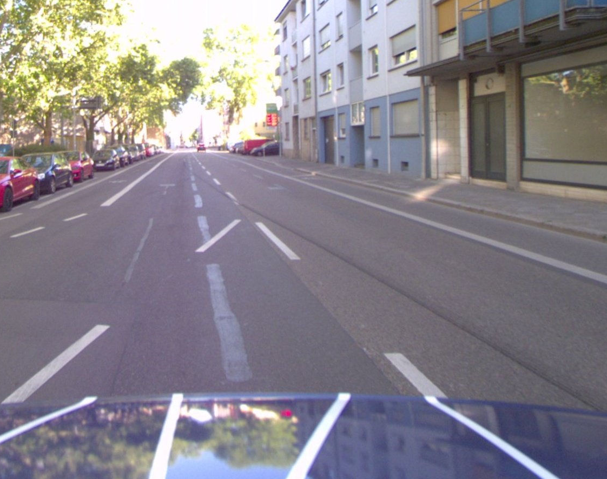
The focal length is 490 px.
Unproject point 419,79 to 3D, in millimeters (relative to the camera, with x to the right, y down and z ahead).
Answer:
(4044, -5951, 18925)

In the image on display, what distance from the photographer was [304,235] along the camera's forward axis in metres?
9.20

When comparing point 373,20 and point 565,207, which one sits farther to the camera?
point 373,20

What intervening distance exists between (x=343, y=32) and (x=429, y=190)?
14.5 meters

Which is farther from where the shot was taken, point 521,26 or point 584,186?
point 584,186

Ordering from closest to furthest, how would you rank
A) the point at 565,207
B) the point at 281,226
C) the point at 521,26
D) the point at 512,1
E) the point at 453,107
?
1. the point at 281,226
2. the point at 521,26
3. the point at 565,207
4. the point at 512,1
5. the point at 453,107

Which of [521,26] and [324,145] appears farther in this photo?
[324,145]

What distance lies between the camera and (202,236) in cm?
878

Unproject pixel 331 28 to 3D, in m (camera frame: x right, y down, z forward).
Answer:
(1.59, -12.35, 28.53)

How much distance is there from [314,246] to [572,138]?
967 cm

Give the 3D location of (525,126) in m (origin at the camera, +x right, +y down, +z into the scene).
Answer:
(5.45, -3.06, 14.20)

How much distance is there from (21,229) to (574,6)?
38.1 feet

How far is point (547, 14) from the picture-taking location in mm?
10676

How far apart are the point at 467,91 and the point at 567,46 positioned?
4002mm

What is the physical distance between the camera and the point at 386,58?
2155 cm

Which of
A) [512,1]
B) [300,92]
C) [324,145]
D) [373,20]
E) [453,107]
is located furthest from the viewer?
[300,92]

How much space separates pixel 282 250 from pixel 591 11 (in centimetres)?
742

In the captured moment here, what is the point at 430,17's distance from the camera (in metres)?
17.6

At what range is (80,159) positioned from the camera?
815 inches

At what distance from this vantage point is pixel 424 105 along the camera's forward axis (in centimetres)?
1830

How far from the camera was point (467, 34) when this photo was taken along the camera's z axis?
13323mm

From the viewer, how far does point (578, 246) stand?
30.6 feet

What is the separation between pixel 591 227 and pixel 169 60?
4399 cm
